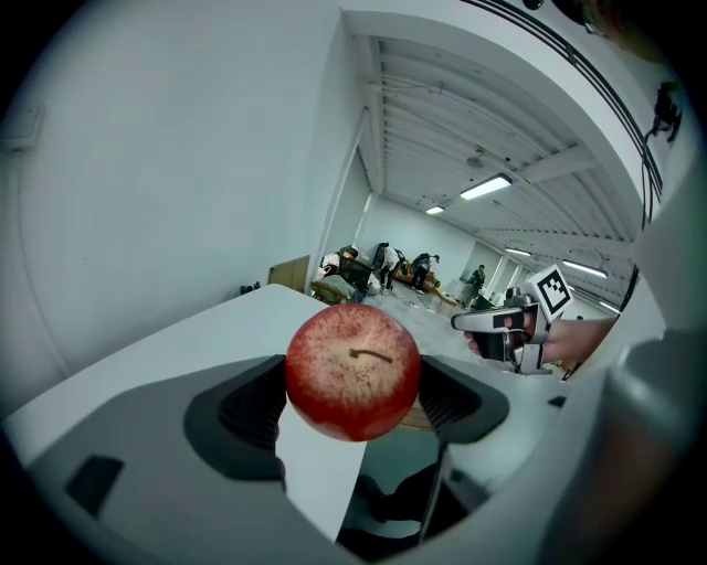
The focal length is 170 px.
Prompt: Give me the range from the camera to the red speckled apple at (355, 371). Report lengths in cm. Return JSON.
Response: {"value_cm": 6}

Prompt: Work out how far pixel (308, 144) is from the camera's viewpoint. Report lengths in cm. Return JSON.
Response: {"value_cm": 82}

Prompt: What's the distance to pixel (442, 170) from the camera position? Report lengths in cm. Return JSON.
Response: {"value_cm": 242}

Prompt: Which sits further from the lens, pixel (436, 278) or pixel (369, 351)? Return JSON.
Response: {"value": "pixel (436, 278)"}

Prompt: At what distance from the camera does pixel (376, 166) appear? Report lengths in cm. Return JSON.
Response: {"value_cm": 294}

